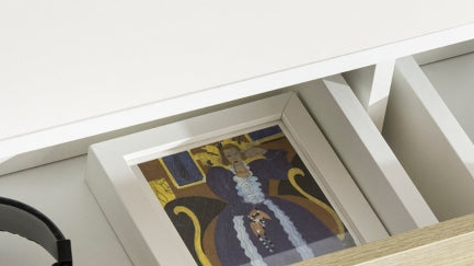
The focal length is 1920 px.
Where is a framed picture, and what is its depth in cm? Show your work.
Location: (228, 196)
Opposite edges: (99, 200), (359, 192)
Size in pixels = √((359 - 99)² + (200 - 192)²) = 260 px
True size ≈ 18.5 cm
Depth = focal length × true size / size in pixels = 1920 × 18.5 / 260 = 136.6 cm
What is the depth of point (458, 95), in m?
1.49
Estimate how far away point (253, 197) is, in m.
1.37
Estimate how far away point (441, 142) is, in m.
1.33
